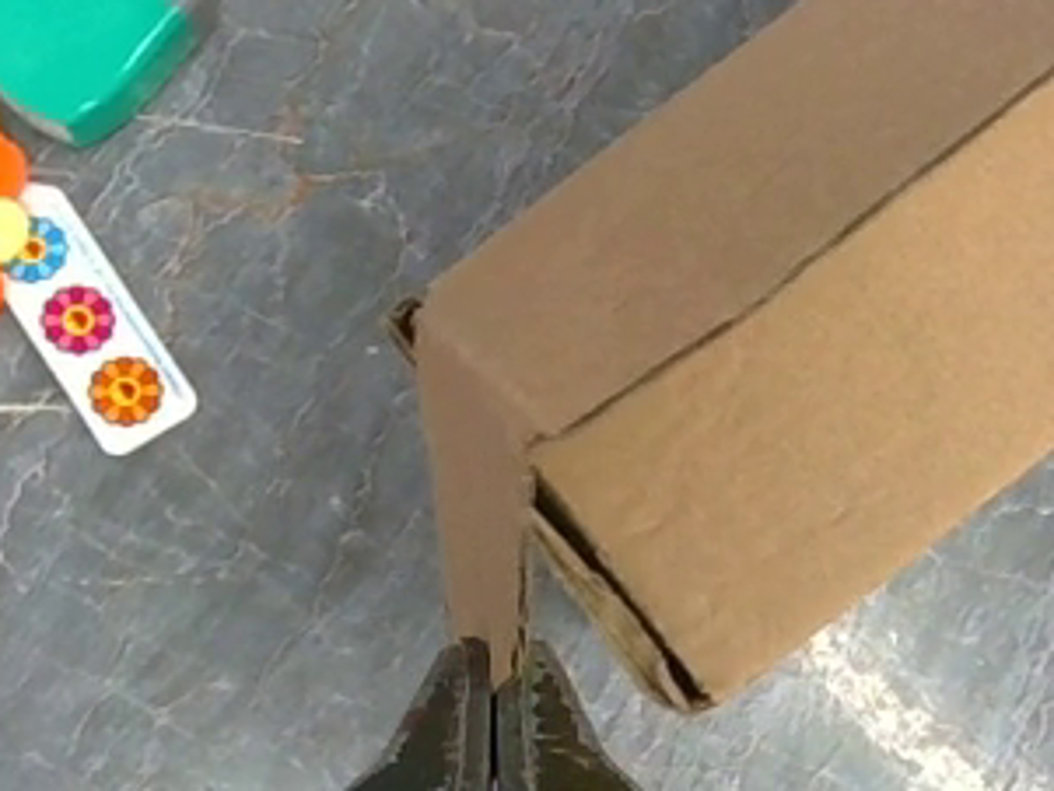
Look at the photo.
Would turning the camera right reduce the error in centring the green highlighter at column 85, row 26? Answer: no
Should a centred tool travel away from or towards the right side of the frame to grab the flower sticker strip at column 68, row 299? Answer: away from
